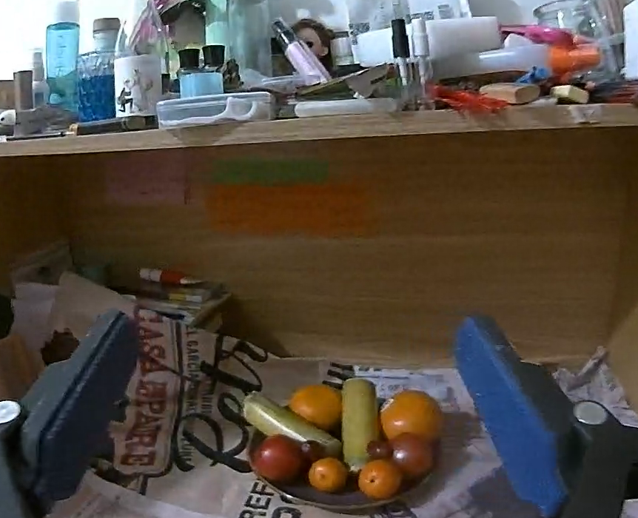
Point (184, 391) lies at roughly 52.1 centimetres from the camera.
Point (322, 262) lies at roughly 56.3 centimetres from the camera.
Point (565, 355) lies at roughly 51.9 centimetres from the camera.
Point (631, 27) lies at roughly 28.8 centimetres from the camera.
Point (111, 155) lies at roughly 59.0 centimetres from the camera.
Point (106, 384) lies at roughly 8.7 centimetres from the camera.
